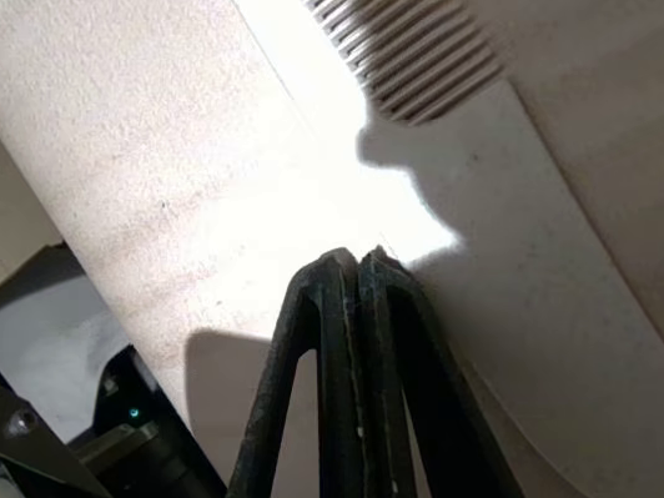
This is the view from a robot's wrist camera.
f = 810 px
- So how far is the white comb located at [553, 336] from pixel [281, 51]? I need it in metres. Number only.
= 0.058
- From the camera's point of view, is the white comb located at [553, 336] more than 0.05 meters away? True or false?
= True.
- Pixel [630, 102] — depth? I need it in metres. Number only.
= 0.108
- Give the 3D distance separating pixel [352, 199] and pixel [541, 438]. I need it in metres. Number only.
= 0.045
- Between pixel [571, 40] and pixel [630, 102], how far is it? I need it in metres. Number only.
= 0.011
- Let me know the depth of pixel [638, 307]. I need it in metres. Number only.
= 0.111
